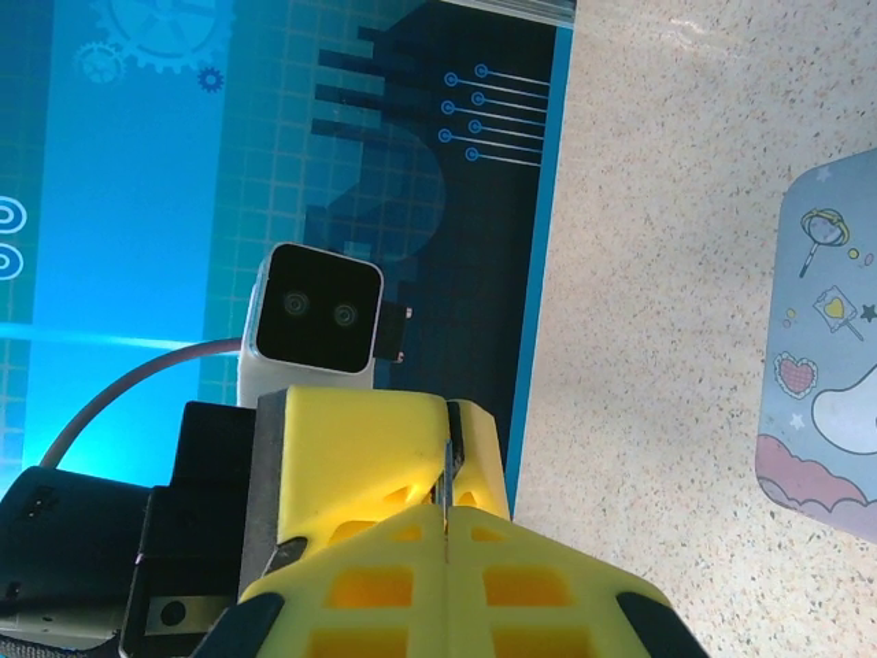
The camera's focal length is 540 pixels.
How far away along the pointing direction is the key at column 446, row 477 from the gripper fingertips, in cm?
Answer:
1.2 cm
